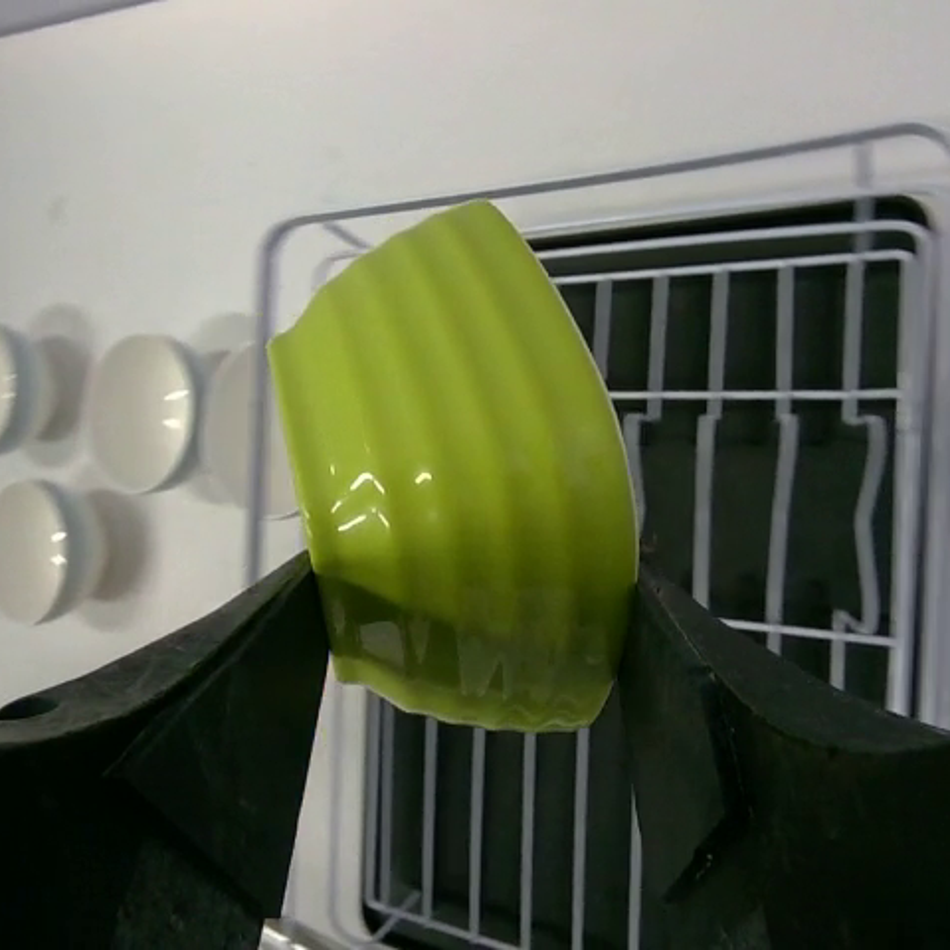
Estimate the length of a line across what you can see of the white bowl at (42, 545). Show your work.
True size ≈ 11.1 cm
Edges: (43, 481), (43, 622)
Apparent size = 622 − 481 = 141 px
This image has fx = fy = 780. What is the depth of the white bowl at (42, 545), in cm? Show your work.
Depth = focal length × true size ÷ apparent size = 780 × 11.1 ÷ 141 = 61.4 cm
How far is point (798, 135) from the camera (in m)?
0.409
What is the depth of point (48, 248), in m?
0.715
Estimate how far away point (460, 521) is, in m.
0.120
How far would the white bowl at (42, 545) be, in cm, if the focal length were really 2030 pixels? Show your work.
Depth = focal length × true size ÷ apparent size = 2030 × 11.1 ÷ 141 = 159.8 cm
